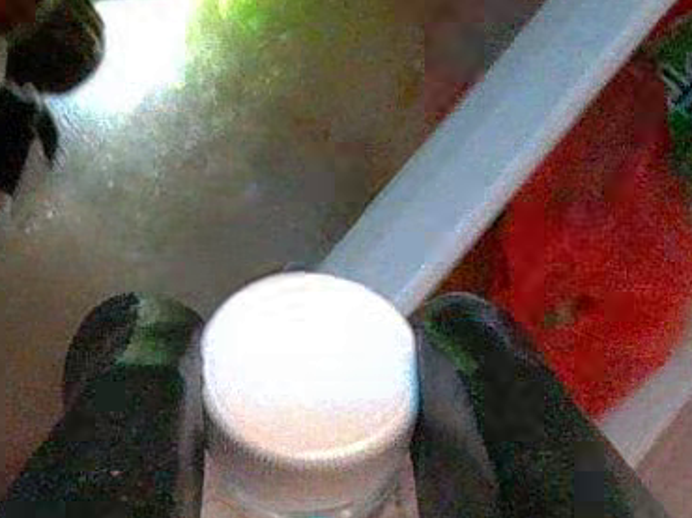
1. Give me the depth of the surface at (526, 483).
6.6 centimeters.
2. Which one's further back, the surface at (599, 343) or the surface at (337, 507)?
The surface at (599, 343).
3. Estimate the real-world distance between the surface at (644, 79) and the surface at (374, 356).
26.9 centimeters.
4. Along the viewing direction, how far away is the surface at (374, 356)?
9.3 centimeters.
